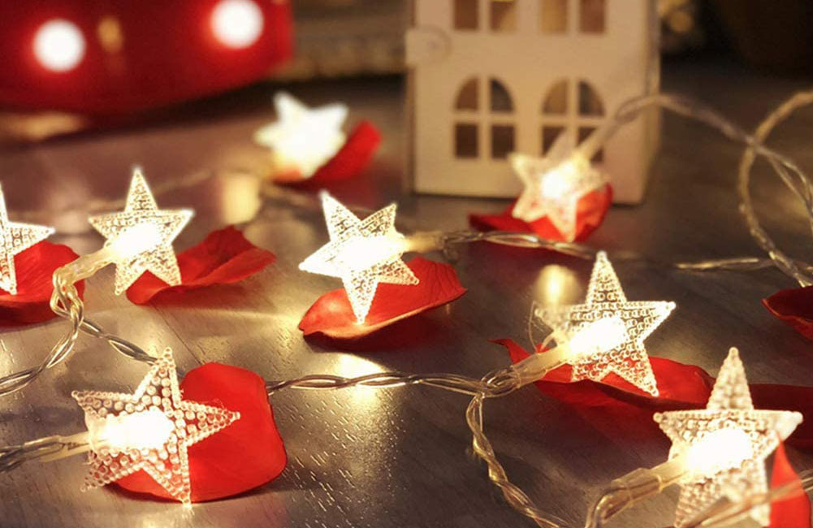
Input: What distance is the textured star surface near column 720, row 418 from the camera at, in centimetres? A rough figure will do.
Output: 41 centimetres.
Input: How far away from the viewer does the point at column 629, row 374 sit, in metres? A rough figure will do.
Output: 0.46 metres.
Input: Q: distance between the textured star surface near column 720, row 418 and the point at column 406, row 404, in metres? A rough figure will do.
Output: 0.10 metres.
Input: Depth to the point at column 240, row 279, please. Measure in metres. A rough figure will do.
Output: 0.55 metres.
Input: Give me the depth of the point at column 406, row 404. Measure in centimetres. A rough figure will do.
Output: 47 centimetres.
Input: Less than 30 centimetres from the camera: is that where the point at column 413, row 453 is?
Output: No.
